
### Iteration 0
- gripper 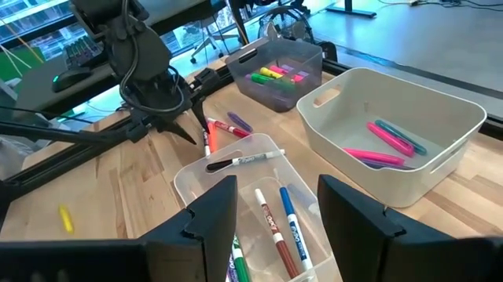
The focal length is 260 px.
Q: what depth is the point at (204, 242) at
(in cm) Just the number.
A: 6.0
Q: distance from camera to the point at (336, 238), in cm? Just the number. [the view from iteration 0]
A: 8.6
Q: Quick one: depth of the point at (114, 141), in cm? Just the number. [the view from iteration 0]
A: 58.6

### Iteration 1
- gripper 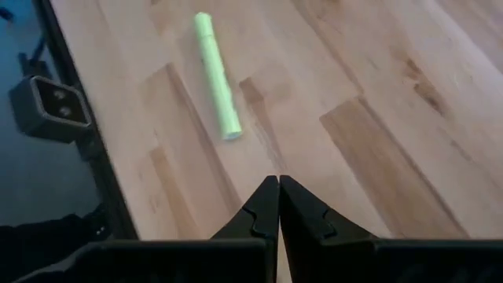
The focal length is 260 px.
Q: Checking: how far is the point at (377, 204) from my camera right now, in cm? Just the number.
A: 18.8
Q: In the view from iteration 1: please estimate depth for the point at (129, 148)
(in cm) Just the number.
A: 23.4
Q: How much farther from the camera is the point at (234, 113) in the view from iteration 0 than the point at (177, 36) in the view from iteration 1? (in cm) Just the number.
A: 30.8
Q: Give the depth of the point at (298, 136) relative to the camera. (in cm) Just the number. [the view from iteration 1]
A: 20.8
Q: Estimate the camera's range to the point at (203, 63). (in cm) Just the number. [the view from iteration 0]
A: 304.7
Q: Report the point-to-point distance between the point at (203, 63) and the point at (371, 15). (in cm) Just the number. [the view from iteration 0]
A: 199.5
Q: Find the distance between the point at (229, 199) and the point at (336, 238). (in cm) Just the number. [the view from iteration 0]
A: 3.9
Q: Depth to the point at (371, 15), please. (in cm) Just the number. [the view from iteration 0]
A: 284.3
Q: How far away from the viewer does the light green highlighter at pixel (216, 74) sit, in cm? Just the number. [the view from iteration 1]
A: 21.5
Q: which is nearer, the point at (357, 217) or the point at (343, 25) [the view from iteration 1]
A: point at (357, 217)
